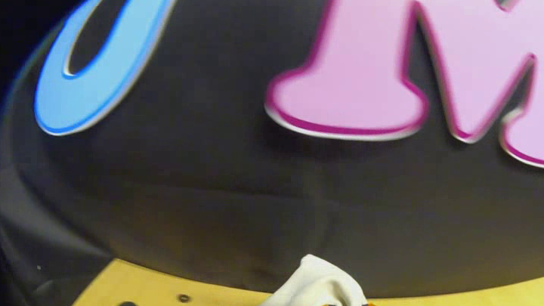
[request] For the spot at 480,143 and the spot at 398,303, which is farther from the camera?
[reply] spot at 398,303
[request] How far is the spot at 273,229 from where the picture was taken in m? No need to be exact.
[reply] 0.25
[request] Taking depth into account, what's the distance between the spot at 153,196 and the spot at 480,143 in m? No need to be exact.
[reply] 0.35
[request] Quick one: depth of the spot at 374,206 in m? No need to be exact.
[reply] 0.21
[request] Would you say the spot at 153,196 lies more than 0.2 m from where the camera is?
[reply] yes
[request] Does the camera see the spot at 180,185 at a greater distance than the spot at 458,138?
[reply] yes
